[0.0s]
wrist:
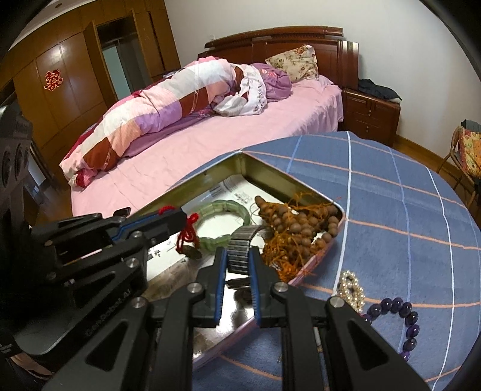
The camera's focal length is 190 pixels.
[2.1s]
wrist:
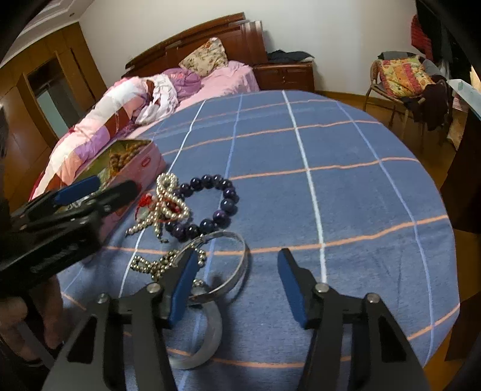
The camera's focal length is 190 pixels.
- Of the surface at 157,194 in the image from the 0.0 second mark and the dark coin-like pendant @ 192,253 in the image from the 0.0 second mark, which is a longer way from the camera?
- The surface at 157,194 in the image from the 0.0 second mark is the farther one.
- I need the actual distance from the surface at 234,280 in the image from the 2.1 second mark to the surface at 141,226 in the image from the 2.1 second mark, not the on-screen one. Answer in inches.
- I get 5.1 inches.
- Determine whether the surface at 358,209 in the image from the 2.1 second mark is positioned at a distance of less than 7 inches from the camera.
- yes
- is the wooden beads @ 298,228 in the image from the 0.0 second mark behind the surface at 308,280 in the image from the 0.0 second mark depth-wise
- no
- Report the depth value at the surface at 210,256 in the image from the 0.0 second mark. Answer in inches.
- 7.0 inches or so.
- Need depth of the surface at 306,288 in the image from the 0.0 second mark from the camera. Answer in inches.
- 5.7 inches, roughly.
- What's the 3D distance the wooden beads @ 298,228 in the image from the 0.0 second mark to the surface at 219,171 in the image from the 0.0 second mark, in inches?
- Estimated: 5.0 inches.
